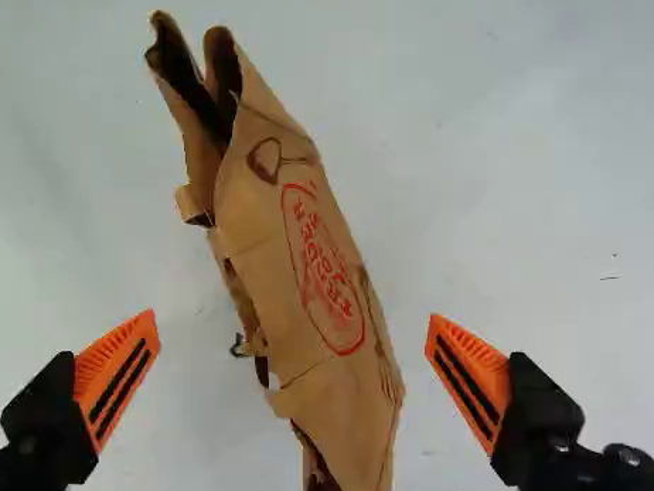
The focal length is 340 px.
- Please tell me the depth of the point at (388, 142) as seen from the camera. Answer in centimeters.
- About 54.2 cm
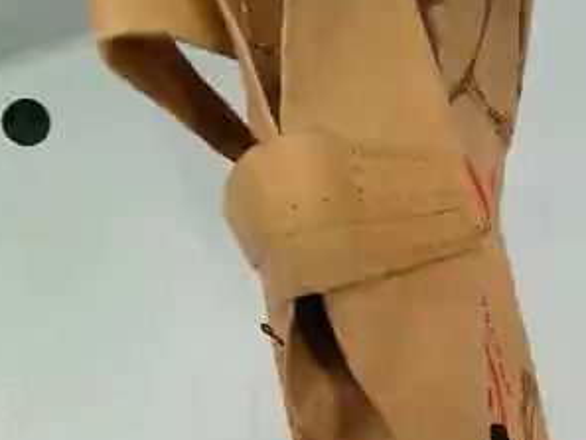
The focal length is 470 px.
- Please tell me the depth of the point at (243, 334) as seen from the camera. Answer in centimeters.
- About 81.3 cm
